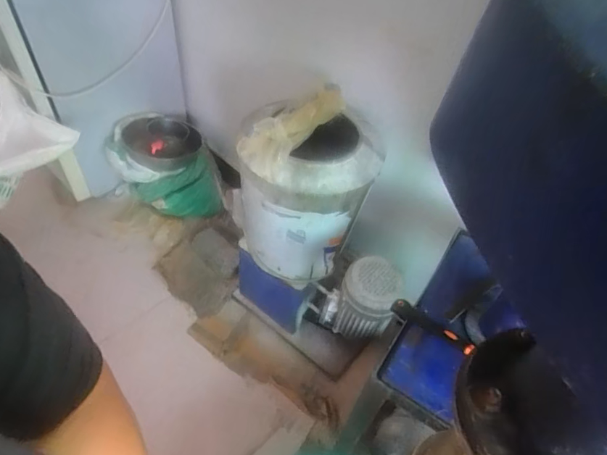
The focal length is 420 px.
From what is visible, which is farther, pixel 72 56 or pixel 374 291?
pixel 72 56

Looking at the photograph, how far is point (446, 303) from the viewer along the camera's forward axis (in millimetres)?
820

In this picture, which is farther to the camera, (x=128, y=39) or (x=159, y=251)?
(x=159, y=251)

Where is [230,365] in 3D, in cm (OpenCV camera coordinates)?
(-25.2, 47.9, 142.8)

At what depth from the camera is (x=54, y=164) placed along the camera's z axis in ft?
7.14

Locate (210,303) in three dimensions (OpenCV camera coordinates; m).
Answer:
(-0.366, 0.298, 1.618)

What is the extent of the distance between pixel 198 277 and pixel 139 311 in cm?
27.4

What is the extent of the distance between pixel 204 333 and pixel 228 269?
0.968ft

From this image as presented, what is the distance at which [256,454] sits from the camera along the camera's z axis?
4.050 ft

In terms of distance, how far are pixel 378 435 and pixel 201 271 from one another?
95.1cm

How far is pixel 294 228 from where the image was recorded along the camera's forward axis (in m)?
1.05

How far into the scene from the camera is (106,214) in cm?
196.1

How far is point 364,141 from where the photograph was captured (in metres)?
1.00

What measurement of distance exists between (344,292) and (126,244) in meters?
1.01

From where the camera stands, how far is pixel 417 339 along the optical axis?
2.475 feet

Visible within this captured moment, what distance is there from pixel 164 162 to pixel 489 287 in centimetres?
135.0

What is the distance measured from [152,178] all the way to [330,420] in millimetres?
1155

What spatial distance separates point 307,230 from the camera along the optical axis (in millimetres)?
1038

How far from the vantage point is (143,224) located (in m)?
1.88

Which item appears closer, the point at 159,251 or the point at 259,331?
the point at 259,331

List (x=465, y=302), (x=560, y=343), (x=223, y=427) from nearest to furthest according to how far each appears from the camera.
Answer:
(x=560, y=343) < (x=465, y=302) < (x=223, y=427)

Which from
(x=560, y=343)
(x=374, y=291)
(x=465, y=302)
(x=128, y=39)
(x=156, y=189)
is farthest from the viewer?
(x=156, y=189)

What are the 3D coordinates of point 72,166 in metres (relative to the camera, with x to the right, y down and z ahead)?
(-0.973, -0.258, 1.712)
